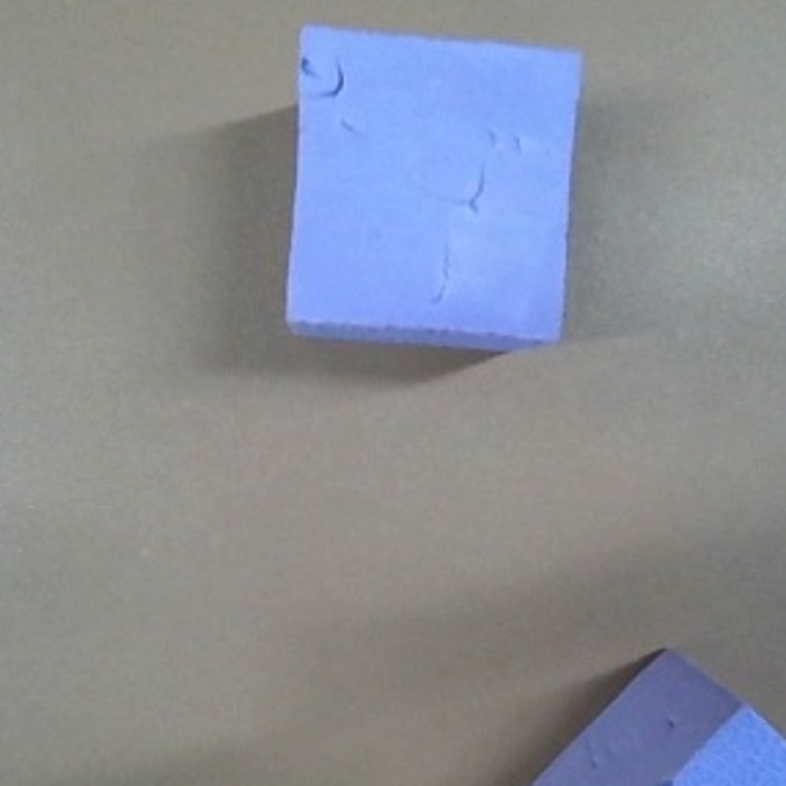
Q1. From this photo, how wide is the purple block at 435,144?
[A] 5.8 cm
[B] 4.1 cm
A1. [A] 5.8 cm

